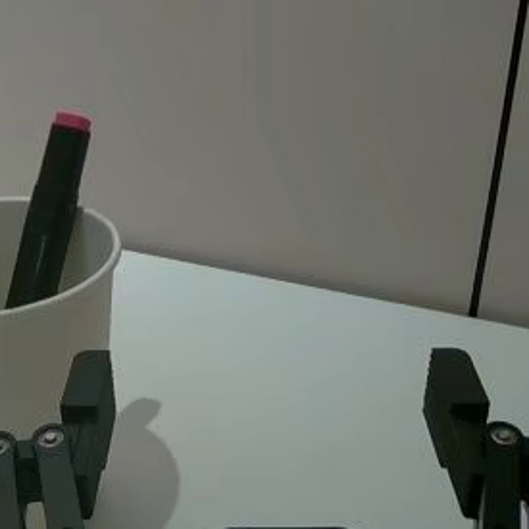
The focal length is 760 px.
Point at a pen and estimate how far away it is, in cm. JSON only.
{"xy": [54, 197], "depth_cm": 25.6}
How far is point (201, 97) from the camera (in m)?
0.456
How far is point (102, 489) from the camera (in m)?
0.312
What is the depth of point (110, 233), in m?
0.267
